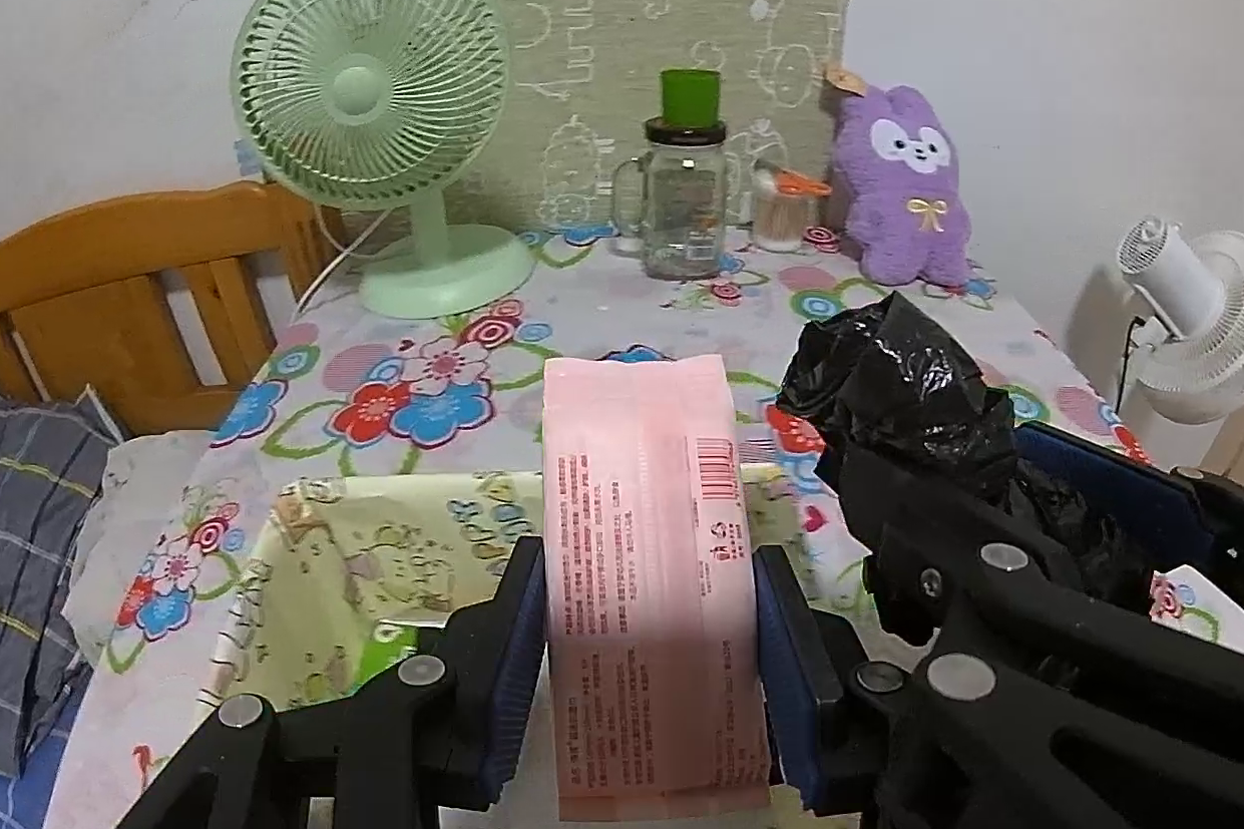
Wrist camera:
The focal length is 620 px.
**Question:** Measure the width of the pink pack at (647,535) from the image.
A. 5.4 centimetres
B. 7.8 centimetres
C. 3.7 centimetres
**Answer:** C

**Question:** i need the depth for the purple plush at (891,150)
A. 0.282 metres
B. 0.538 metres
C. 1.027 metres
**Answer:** B

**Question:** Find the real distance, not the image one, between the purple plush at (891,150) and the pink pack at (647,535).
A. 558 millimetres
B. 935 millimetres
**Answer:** A

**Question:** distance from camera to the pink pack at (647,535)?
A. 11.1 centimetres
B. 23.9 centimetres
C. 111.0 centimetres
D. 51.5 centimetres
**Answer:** A

